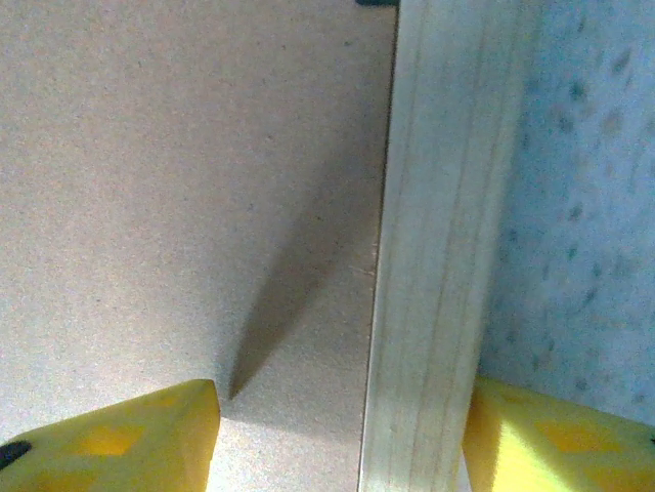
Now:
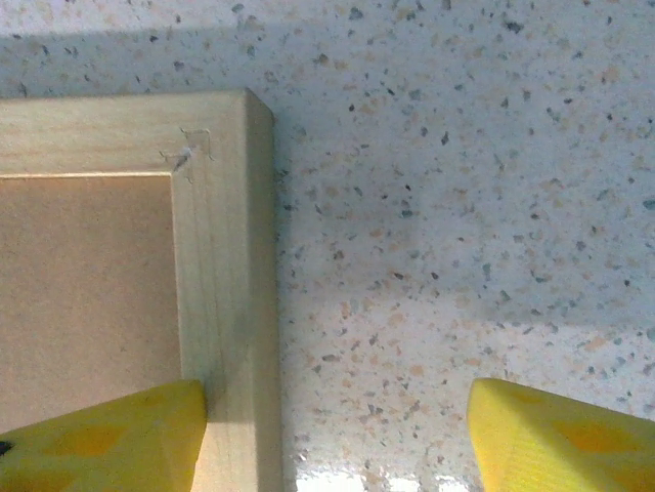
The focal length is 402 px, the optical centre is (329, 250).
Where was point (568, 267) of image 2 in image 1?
out of view
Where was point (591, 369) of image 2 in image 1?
out of view
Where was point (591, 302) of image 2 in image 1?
out of view
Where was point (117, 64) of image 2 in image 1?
out of view
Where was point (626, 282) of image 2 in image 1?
out of view
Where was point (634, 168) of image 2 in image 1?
out of view
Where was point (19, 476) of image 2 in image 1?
on the gripper
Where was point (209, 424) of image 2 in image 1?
moved
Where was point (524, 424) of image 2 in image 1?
on the gripper
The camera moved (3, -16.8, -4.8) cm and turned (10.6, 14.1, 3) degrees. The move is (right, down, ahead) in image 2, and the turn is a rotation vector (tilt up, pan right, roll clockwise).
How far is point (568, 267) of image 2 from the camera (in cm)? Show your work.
In image 1: out of view, so can't triangulate
Estimated depth ≈ 10.9 cm
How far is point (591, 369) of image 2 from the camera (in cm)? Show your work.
In image 1: out of view, so can't triangulate
Estimated depth ≈ 11.1 cm
